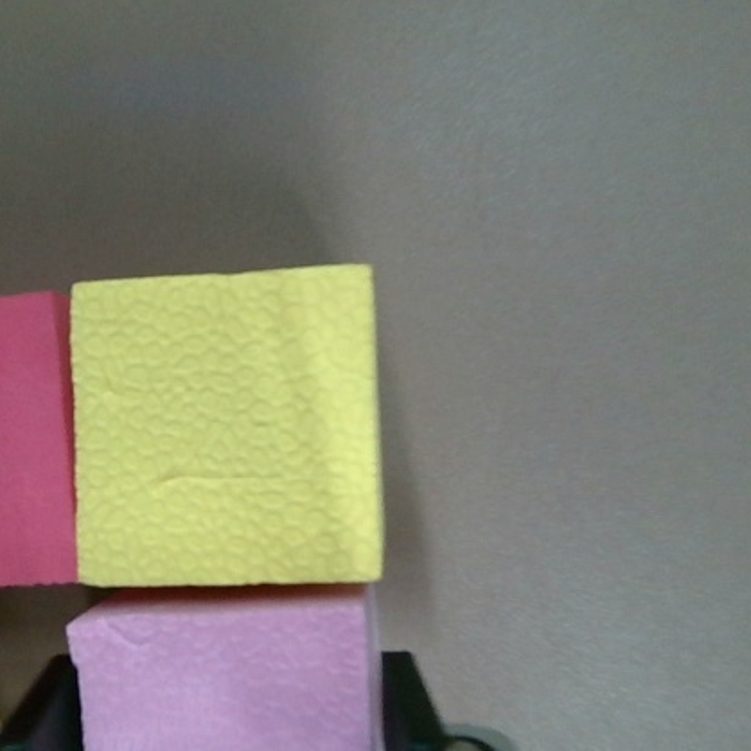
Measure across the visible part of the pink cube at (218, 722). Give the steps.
Physical size: about 6.1 cm
Edge pixels: (86, 726), (380, 718)
Size in pixels = sqrt((380 - 86)^2 + (726 - 718)^2) = 294 px
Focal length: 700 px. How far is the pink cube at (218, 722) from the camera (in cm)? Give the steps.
Distance from the camera = focal length * physical size / size in pixels = 700 * 6.1 / 294 = 14.5 cm
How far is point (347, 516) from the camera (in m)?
0.129
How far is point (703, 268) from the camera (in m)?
0.180
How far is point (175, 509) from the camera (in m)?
0.133
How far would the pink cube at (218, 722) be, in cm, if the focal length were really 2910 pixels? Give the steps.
Distance from the camera = focal length * physical size / size in pixels = 2910 * 6.1 / 294 = 60.4 cm
